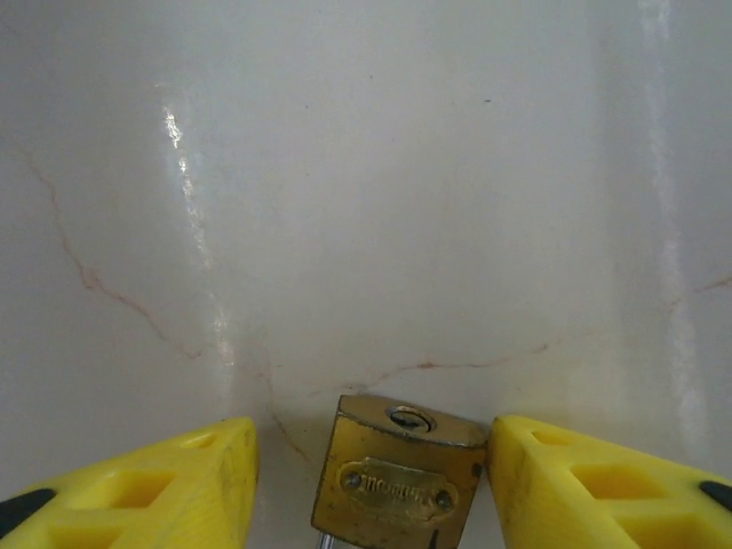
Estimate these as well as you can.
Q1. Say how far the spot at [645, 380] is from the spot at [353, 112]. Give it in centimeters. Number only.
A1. 7.6

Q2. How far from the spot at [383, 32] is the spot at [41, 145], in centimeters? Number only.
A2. 7.5

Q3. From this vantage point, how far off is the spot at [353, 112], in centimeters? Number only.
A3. 8.6

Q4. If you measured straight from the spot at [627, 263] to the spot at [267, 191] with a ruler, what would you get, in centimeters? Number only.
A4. 7.1

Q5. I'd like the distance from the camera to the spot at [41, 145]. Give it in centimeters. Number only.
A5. 9.5

